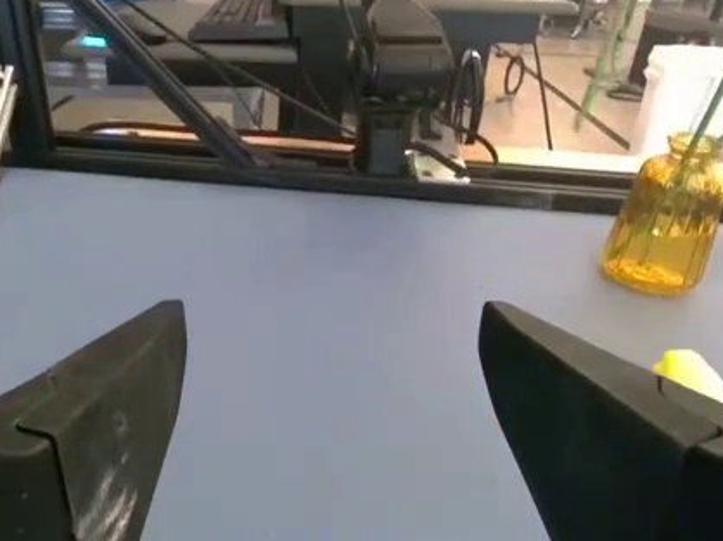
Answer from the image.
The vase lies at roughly 0.386 m from the camera.
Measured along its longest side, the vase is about 0.113 m.
